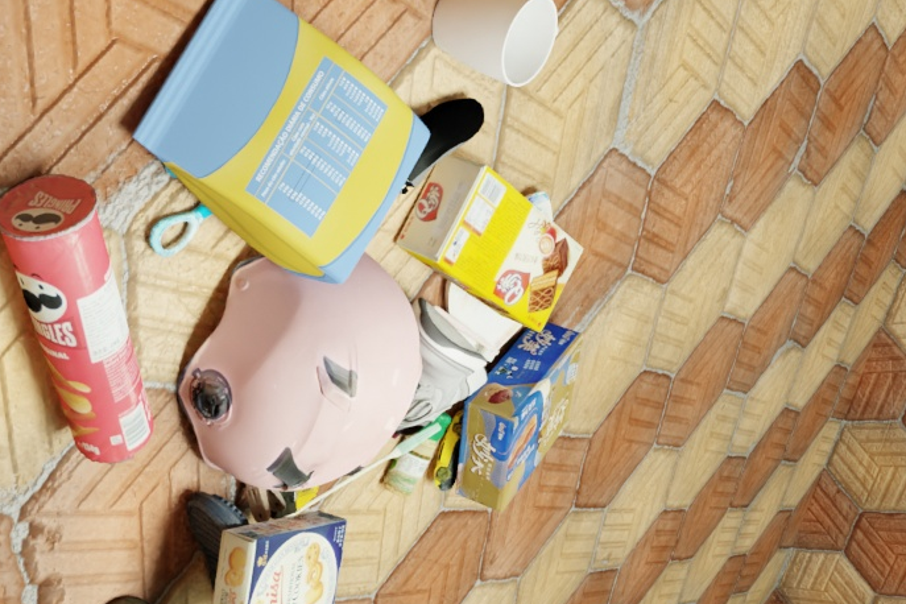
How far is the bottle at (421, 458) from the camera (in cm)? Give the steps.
Edges: (447, 413), (392, 490)
Actual span across the line of sight ~ 11.2 cm
Span in the image = sqrt((447 - 392)**2 + (490 - 413)**2) = 95 px
Focal length ~ 1210 px
Depth = focal length * actual span / span in the image = 1210 * 11.2 / 95 = 142.7 cm
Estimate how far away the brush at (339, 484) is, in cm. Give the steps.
Edges: (293, 503), (445, 427)
Actual span across the line of sight ~ 18.6 cm
Span in the image = sqrt((445 - 293)**2 + (503 - 427)**2) = 170 px
Depth = focal length * actual span / span in the image = 1210 * 18.6 / 170 = 132.4 cm
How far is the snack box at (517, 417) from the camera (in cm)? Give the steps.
Edges: (577, 332), (462, 494)
Actual span across the line of sight ~ 25.0 cm
Span in the image = sqrt((577 - 462)**2 + (494 - 332)**2) = 199 px
Depth = focal length * actual span / span in the image = 1210 * 25.0 / 199 = 152.0 cm
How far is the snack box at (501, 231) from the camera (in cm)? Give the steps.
Edges: (418, 189), (566, 284)
Actual span across the line of sight ~ 18.7 cm
Span in the image = sqrt((566 - 418)**2 + (284 - 189)**2) = 176 px
Depth = focal length * actual span / span in the image = 1210 * 18.7 / 176 = 128.6 cm
